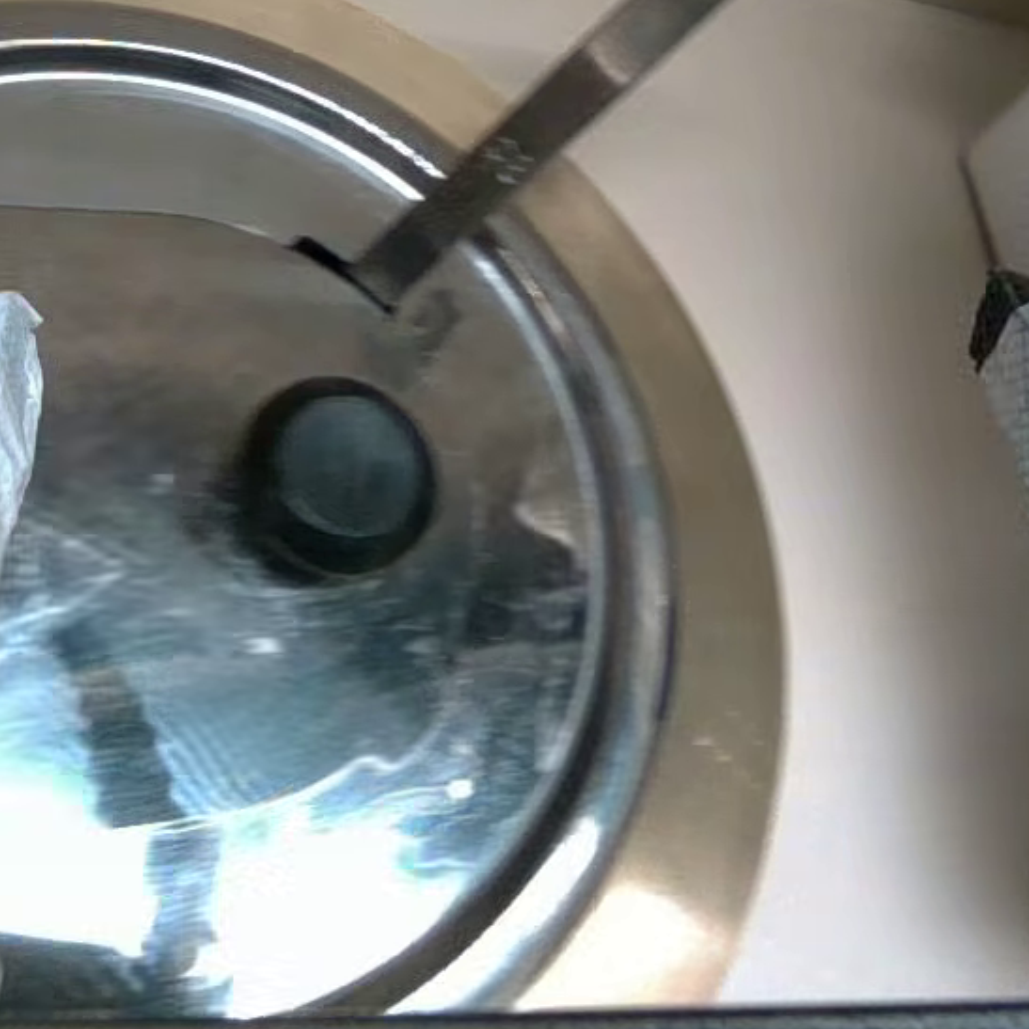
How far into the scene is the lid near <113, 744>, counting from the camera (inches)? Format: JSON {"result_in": 9}
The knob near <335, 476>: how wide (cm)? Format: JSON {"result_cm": 4}
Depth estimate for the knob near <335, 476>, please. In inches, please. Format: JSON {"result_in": 10}
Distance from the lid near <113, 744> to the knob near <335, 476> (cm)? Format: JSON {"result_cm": 7}
